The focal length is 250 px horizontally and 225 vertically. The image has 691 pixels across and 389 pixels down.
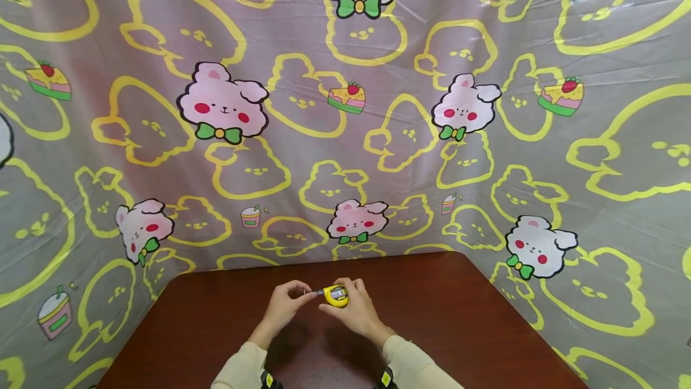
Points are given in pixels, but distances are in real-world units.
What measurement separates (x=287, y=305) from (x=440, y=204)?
1.872 ft

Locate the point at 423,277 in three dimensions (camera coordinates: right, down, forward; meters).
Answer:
(0.261, 0.306, 0.848)

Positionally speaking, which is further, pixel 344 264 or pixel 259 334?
pixel 344 264

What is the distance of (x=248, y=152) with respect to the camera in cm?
65.2

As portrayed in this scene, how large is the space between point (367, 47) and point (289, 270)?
2.518 feet

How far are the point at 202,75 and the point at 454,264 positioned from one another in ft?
3.129

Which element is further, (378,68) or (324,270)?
(324,270)

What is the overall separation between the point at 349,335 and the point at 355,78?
707 millimetres

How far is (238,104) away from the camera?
0.586 m

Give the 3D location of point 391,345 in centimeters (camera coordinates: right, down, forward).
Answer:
(8.3, 30.2, 46.2)

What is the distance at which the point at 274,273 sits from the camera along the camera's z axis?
0.877 m

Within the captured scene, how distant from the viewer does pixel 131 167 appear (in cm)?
63.4

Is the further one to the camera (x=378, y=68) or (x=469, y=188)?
(x=469, y=188)

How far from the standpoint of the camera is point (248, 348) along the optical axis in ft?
1.531

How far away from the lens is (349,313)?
530 mm

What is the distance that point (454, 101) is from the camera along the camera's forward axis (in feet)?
2.228

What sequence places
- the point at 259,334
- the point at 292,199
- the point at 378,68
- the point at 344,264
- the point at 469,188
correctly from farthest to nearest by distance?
1. the point at 344,264
2. the point at 469,188
3. the point at 292,199
4. the point at 378,68
5. the point at 259,334

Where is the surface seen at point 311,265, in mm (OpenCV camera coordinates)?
(-123, 279, 904)

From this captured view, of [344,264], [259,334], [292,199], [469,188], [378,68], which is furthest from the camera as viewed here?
[344,264]

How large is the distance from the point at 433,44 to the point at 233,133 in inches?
22.01

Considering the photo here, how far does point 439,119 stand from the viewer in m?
0.693

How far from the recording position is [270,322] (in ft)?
1.666

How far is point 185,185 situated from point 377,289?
652 mm
